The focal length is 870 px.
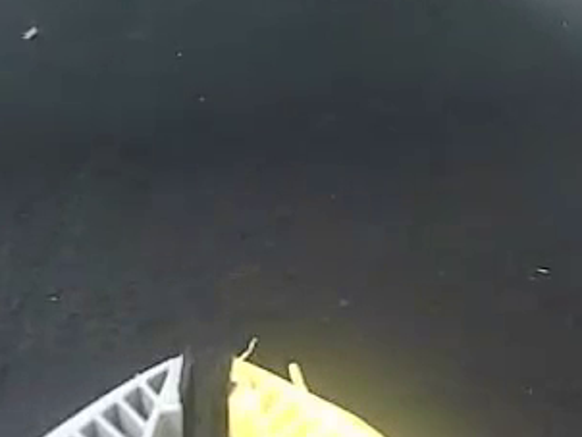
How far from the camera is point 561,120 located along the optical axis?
0.351 meters

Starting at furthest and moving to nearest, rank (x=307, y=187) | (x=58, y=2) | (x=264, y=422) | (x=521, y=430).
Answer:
(x=58, y=2) > (x=307, y=187) > (x=521, y=430) > (x=264, y=422)

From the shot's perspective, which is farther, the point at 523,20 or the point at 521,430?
the point at 523,20

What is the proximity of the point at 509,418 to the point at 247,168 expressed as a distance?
0.449 ft

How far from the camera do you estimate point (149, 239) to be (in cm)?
30.2

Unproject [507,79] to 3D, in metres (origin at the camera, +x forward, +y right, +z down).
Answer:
(0.372, 0.092, -0.059)

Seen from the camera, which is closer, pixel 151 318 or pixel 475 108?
pixel 151 318

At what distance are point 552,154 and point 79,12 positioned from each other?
0.229 m

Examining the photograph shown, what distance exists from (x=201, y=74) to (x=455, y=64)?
111 mm

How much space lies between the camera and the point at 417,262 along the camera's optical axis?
0.292 m

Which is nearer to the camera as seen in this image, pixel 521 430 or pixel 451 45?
pixel 521 430

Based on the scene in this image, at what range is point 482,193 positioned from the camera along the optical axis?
31.7 centimetres

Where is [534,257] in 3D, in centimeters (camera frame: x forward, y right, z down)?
(29.3, 8.1, 1.3)

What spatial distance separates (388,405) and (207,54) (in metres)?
0.198

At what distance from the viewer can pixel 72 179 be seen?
326 millimetres

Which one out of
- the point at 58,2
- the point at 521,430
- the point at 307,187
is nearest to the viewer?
the point at 521,430

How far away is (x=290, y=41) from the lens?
0.396m

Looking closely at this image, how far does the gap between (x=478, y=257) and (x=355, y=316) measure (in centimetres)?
5.0

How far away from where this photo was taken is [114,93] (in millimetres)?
367

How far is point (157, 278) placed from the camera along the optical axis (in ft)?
0.945

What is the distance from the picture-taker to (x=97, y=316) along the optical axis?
0.276 metres

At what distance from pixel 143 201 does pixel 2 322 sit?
6.8cm

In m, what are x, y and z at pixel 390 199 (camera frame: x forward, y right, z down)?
(0.316, 0.036, -0.007)
